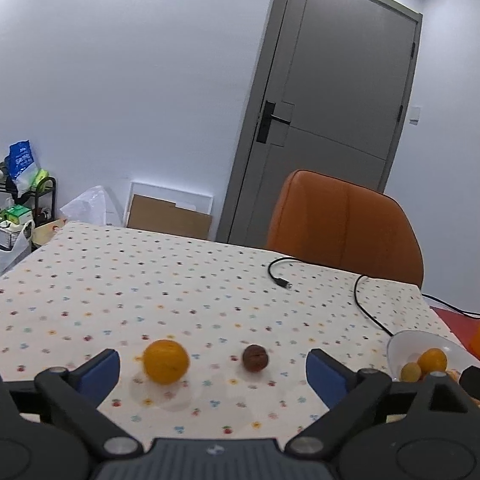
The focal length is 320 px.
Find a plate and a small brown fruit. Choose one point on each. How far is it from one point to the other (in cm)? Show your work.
Plate: at (403, 347), depth ≈ 32.8 cm
Small brown fruit: at (255, 358), depth ≈ 28.8 cm
Offset in the image plane ≈ 19.0 cm
Depth offset = 32.8 - 28.8 = 4.0 cm
Straight-line distance = sqrt(offset in the image plane^2 + depth offset^2) = sqrt(19.0^2 + 4.0^2) = 19.4 cm
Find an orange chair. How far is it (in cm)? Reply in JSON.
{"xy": [344, 230], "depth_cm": 71.4}
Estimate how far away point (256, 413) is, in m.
0.25
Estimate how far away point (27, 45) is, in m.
1.25
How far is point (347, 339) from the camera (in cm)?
37.3
